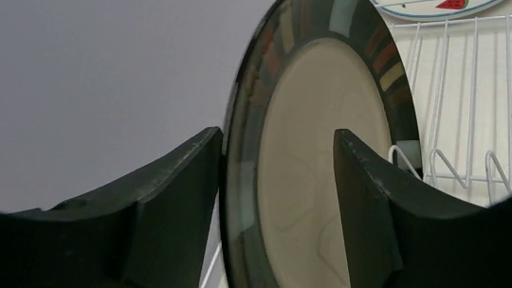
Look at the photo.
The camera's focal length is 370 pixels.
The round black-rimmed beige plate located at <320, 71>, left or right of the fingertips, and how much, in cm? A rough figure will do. 2 cm right, roughly.
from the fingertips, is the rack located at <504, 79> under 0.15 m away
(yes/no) no
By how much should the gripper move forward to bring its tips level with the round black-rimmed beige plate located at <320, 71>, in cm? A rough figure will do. The round black-rimmed beige plate located at <320, 71> is 6 cm ahead.
